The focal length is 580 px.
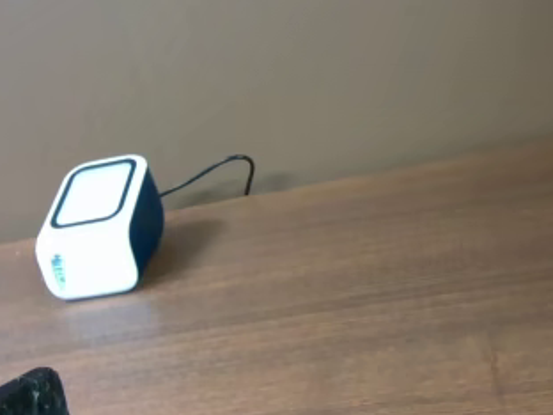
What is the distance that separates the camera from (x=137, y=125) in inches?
25.14

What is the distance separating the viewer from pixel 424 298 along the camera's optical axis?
0.41 metres

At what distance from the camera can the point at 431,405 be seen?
0.33 meters

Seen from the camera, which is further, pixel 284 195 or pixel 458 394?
pixel 284 195

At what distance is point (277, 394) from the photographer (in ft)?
1.21

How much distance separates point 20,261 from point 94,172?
0.511 ft

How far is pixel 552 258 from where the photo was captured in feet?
1.35

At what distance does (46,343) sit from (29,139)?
10.27 inches

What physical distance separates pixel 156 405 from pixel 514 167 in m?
0.39

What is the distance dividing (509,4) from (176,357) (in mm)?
441

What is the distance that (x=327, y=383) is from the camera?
1.192ft

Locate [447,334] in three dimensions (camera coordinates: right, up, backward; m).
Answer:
(0.114, -0.084, -0.372)

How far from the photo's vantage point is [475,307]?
1.264ft

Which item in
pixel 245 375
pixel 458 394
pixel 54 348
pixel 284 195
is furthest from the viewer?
pixel 284 195

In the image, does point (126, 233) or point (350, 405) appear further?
point (126, 233)

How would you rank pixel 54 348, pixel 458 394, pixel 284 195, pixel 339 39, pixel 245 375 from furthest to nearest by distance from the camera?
1. pixel 284 195
2. pixel 339 39
3. pixel 54 348
4. pixel 245 375
5. pixel 458 394

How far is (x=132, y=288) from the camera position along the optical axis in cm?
53.1

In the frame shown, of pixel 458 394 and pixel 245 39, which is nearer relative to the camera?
pixel 458 394

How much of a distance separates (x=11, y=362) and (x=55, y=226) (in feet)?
0.40

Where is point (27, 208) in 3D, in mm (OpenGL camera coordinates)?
(-285, 0, -702)

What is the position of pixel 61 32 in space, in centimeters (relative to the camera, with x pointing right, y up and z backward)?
(-21.4, 17.6, -59.9)

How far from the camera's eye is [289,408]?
1.163 ft

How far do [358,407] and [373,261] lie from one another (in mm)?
154
